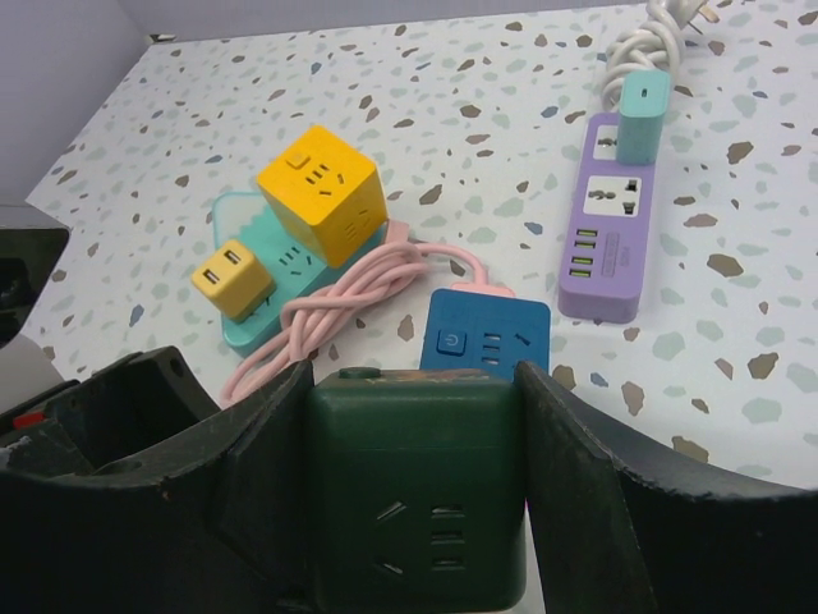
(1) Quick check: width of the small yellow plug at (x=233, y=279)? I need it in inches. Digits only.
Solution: 1.8
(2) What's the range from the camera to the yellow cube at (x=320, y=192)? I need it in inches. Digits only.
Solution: 12.3
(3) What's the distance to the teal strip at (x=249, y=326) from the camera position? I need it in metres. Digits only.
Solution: 0.349
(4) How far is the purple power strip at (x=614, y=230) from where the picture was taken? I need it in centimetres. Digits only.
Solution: 31.7
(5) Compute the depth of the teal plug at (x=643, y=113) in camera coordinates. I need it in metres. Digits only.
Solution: 0.306
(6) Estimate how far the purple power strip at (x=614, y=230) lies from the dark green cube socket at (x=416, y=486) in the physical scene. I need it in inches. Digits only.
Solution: 9.9
